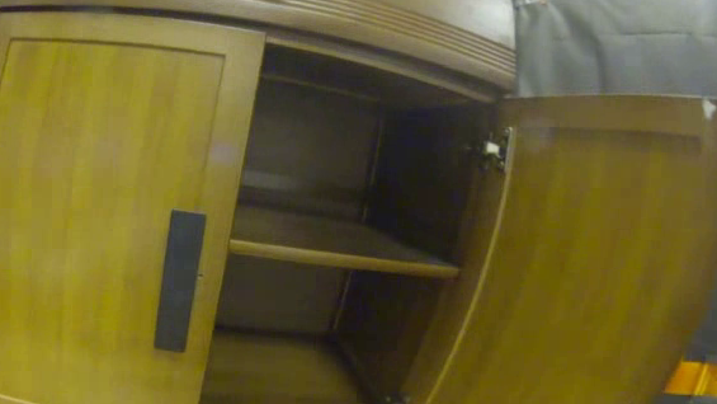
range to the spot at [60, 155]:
30 cm
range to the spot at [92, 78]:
30 cm
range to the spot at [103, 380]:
36 cm
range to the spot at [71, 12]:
29 cm
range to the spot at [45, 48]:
28 cm
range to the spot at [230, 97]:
36 cm
